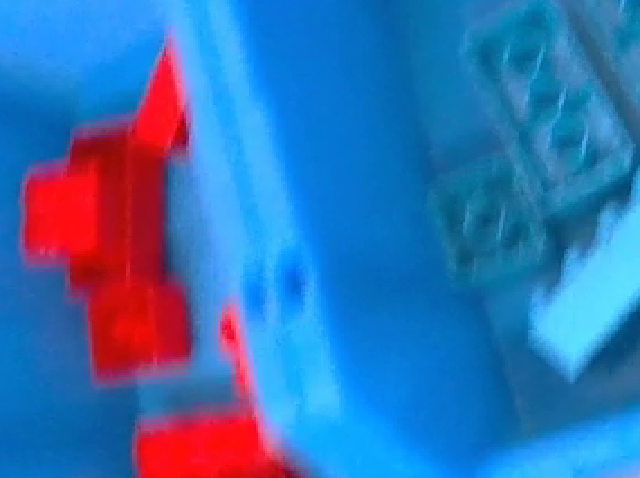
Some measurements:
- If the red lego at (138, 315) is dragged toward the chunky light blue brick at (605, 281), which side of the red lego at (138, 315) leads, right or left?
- Right.
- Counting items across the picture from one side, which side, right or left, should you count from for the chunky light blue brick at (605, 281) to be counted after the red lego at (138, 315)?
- Left.
